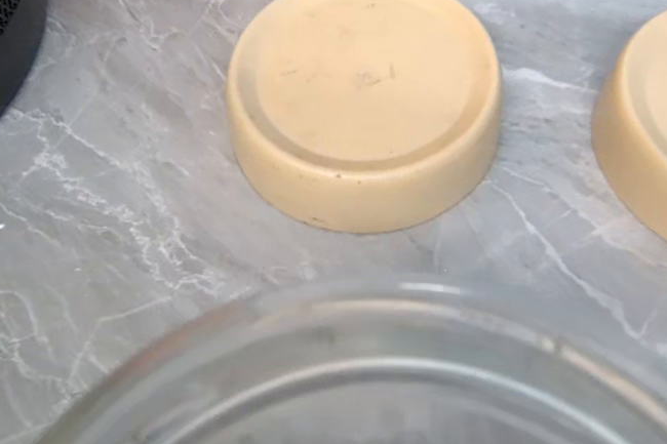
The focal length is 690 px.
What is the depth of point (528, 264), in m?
0.191
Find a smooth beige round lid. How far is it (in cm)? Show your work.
Pixel: (364, 101)
Opposite edges: (226, 103), (502, 103)
Span in the image = 502 − 226 = 276 px
Real span ≈ 7.8 cm
Distance = focal length × real span / span in the image = 690 × 7.8 / 276 = 19.5 cm
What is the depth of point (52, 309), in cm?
18.5
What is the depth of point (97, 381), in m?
0.172
